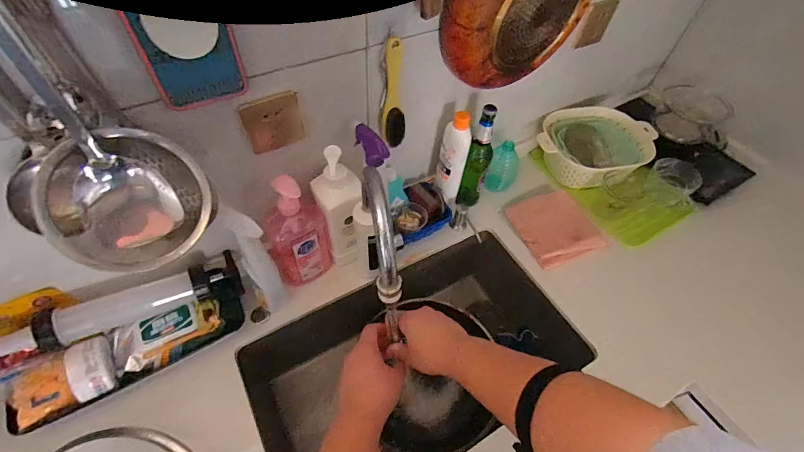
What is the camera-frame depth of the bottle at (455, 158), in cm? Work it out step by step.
Edges: (467, 111), (445, 202)
True span across the view ≈ 19.6 cm
Span in the image = √((467 − 445)² + (202 − 111)²) = 94 px
Focal length ≈ 380 px
Distance = focal length × true span ÷ span in the image = 380 × 19.6 ÷ 94 = 79.2 cm
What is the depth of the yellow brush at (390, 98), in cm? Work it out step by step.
Edges: (392, 34), (392, 148)
True span across the view ≈ 18.9 cm
Span in the image = 148 − 34 = 114 px
Distance = focal length × true span ÷ span in the image = 380 × 18.9 ÷ 114 = 63.0 cm
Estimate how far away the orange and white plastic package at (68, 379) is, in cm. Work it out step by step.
Edges: (7, 406), (113, 356)
True span across the view ≈ 18.0 cm
Span in the image = √((113 − 7)² + (406 − 356)²) = 117 px
Distance = focal length × true span ÷ span in the image = 380 × 18.0 ÷ 117 = 58.5 cm
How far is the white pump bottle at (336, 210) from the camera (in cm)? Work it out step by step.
Edges: (323, 149), (355, 249)
True span across the view ≈ 19.4 cm
Span in the image = √((355 − 323)² + (249 − 149)²) = 105 px
Distance = focal length × true span ÷ span in the image = 380 × 19.4 ÷ 105 = 70.2 cm
